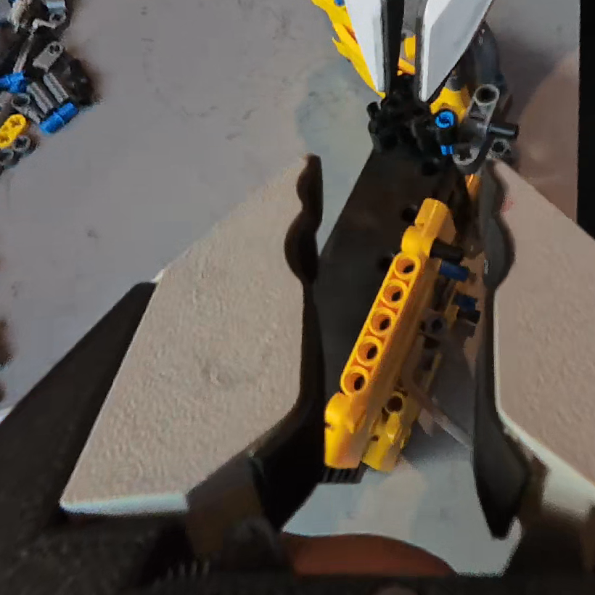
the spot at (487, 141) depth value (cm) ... 16
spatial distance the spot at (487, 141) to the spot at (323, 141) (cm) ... 10
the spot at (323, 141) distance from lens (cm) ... 25
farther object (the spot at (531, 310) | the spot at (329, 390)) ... spot at (329, 390)
